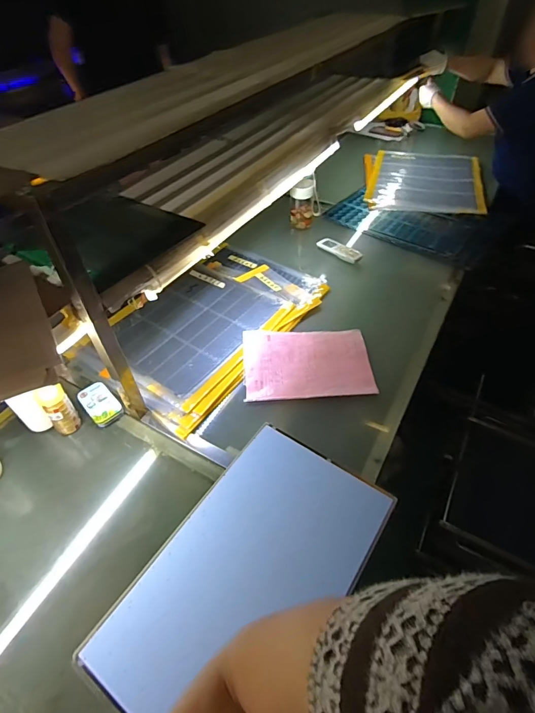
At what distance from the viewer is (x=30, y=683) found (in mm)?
547

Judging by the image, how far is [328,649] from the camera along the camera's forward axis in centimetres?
23.5

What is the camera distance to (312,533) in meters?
0.684

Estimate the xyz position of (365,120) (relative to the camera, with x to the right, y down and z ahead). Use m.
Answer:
(0.329, -0.791, 1.320)

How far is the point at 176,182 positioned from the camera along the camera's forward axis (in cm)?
97.9

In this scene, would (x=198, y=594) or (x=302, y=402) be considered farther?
(x=302, y=402)

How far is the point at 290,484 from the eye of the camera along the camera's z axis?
73.0 cm

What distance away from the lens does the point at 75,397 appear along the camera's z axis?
866 millimetres

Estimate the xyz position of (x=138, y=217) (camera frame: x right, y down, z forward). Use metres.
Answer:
(-0.299, -0.323, 0.914)

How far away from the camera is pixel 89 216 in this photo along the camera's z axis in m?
0.872

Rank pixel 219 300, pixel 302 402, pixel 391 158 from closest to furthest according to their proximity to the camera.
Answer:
pixel 302 402, pixel 219 300, pixel 391 158

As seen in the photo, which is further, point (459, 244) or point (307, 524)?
point (459, 244)

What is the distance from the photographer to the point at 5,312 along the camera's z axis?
0.619 m

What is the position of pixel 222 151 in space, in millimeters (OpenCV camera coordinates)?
(-129, -583, 1120)

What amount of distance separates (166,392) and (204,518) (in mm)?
300

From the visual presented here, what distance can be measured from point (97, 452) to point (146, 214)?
1.843 feet

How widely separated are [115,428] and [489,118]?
1.615 metres

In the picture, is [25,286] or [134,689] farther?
[25,286]

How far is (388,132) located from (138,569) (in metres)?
2.130

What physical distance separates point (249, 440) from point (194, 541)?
0.218m

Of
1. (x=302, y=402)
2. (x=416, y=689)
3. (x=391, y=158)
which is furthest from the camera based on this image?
(x=391, y=158)

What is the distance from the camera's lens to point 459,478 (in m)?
1.178

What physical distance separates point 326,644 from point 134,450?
0.644 metres
